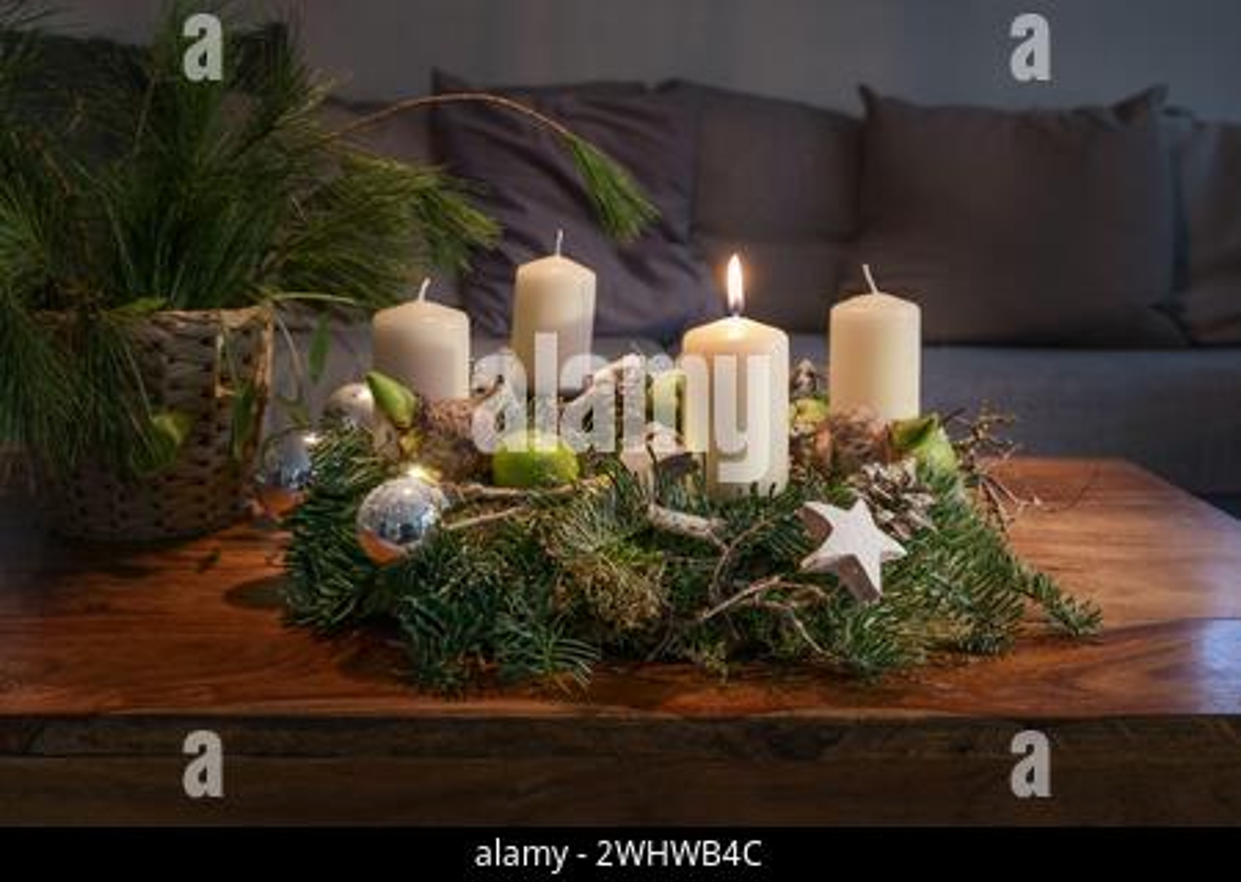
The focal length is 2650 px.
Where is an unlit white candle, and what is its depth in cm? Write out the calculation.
Location: (552, 315)
Edges: (547, 390), (561, 232)
Apparent size = sqrt((561 - 547)**2 + (390 - 232)**2) = 159 px
Actual size ~ 11.3 cm
Depth = focal length * actual size / apparent size = 2650 * 11.3 / 159 = 188.3 cm
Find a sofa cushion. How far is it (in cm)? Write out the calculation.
Location: (1024, 221)
Edges: (864, 183), (1170, 257)
Apparent size = sqrt((1170 - 864)**2 + (257 - 183)**2) = 315 px
Actual size ~ 40.6 cm
Depth = focal length * actual size / apparent size = 2650 * 40.6 / 315 = 341.6 cm
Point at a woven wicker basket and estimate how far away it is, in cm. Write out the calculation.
Location: (205, 458)
Edges: (114, 541), (257, 307)
Apparent size = sqrt((257 - 114)**2 + (541 - 307)**2) = 274 px
Actual size ~ 19.3 cm
Depth = focal length * actual size / apparent size = 2650 * 19.3 / 274 = 186.7 cm
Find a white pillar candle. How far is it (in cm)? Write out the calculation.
Location: (737, 398)
Edges: (734, 254), (745, 491)
Apparent size = sqrt((745 - 734)**2 + (491 - 254)**2) = 237 px
Actual size ~ 14.8 cm
Depth = focal length * actual size / apparent size = 2650 * 14.8 / 237 = 165.5 cm
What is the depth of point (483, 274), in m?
3.348
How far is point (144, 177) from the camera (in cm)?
182.6
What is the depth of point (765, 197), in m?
3.584
